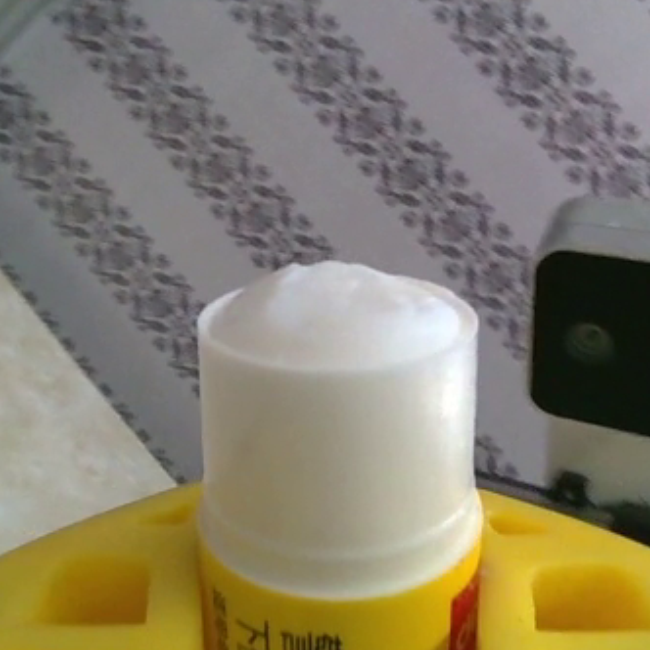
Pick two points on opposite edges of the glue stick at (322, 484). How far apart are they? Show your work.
Real size ≈ 2.3 cm
Edge pixels: (204, 484), (474, 484)
Size in pixels = 474 - 204 = 270 px
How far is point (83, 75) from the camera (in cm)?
72.9
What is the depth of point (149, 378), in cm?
76.0
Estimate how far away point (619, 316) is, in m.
0.144
